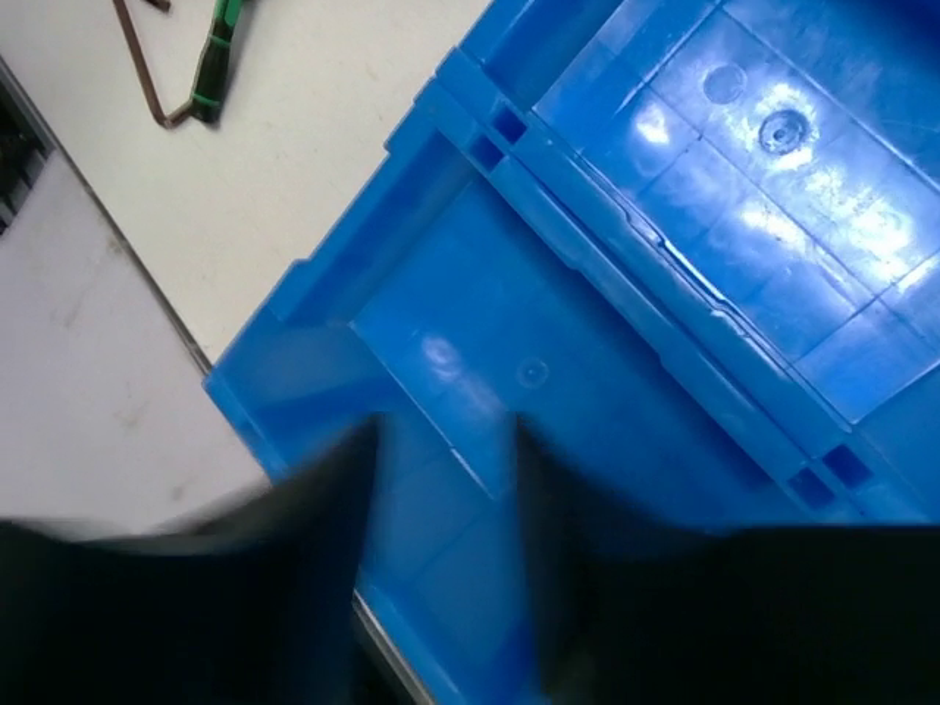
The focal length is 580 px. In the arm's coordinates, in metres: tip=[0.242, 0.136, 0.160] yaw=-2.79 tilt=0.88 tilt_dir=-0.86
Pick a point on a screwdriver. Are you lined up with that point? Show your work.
Screwdriver: pixel (210, 84)
Where the gripper would land, going straight down: (575, 374)
Offset right in the image ≈ -0.221 m
Offset up in the image ≈ 0.166 m
Image right, in the arm's axes = (cos(yaw), sin(yaw)) = (cos(-2.79), sin(-2.79)) = (-0.939, -0.344)
Image up, in the arm's axes = (-sin(yaw), cos(yaw)) = (0.344, -0.939)
Move = offset right * image right + offset up * image up = -0.221 * (-0.939, -0.344) + 0.166 * (0.344, -0.939) = (0.265, -0.080) m
Goal = tip + move = (0.242, 0.136) + (0.265, -0.080) = (0.507, 0.056) m
Distance to move = sqrt(0.265^2 + (-0.080)^2) = 0.277 m
Lined up (within 0.02 m)? 0.277 >= 0.02, so no
